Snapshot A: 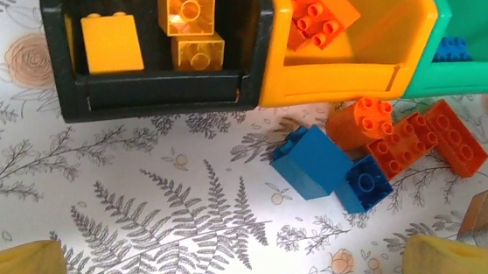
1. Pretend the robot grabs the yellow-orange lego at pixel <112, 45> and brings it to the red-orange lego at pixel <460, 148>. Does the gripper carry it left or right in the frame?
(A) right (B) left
(A) right
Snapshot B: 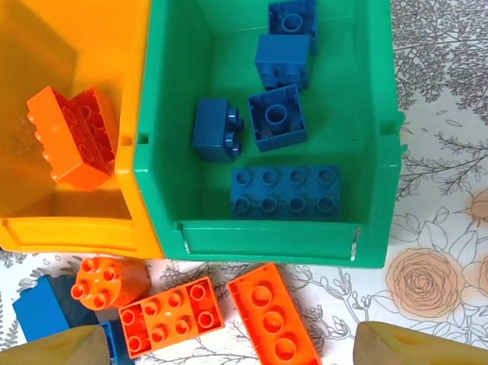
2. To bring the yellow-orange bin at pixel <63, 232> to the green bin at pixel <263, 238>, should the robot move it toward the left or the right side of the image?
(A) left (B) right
(B) right
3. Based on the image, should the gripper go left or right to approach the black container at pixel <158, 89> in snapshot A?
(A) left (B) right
(A) left
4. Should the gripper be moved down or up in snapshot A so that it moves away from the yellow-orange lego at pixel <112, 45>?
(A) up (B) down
(B) down
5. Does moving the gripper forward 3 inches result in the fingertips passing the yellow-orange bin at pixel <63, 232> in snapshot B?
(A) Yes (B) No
(B) No
